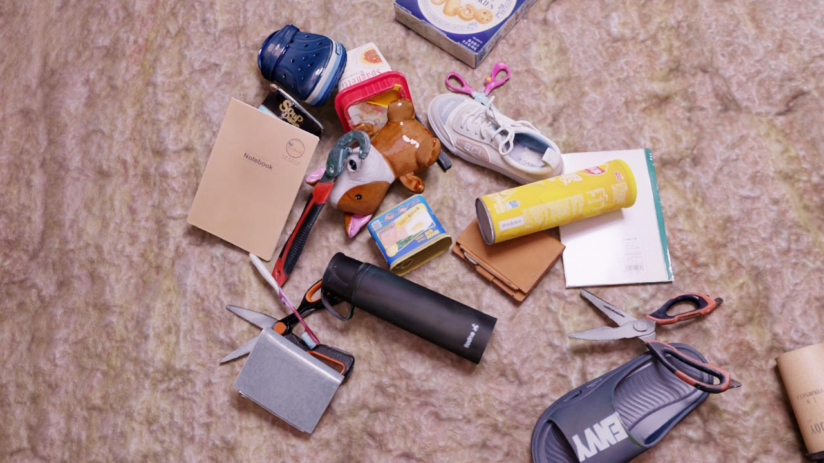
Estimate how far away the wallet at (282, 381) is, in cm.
81.2
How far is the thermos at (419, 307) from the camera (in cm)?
82.2
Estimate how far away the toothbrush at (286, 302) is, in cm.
86.7
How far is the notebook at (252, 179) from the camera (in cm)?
89.3
